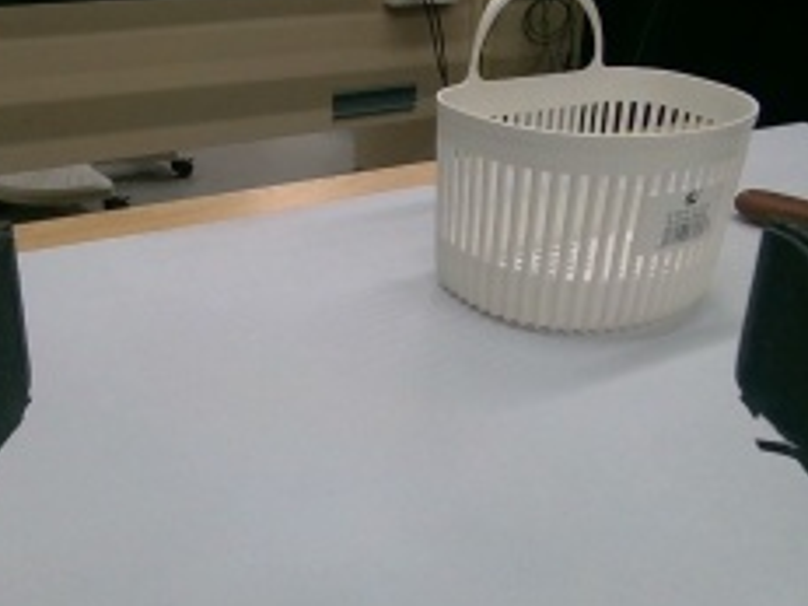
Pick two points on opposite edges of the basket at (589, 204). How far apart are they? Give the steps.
Real size ≈ 14.5 cm
Opposite edges: (438, 120), (734, 205)
Size in pixels = √((734 - 438)² + (205 - 120)²) = 308 px
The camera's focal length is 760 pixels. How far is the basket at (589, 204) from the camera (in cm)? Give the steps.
Distance = focal length · real size / size in pixels = 760 · 14.5 / 308 = 35.8 cm
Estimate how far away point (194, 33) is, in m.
1.493
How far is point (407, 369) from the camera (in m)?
0.334
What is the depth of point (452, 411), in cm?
30.8
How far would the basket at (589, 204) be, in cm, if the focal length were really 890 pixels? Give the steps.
Distance = focal length · real size / size in pixels = 890 · 14.5 / 308 = 41.9 cm
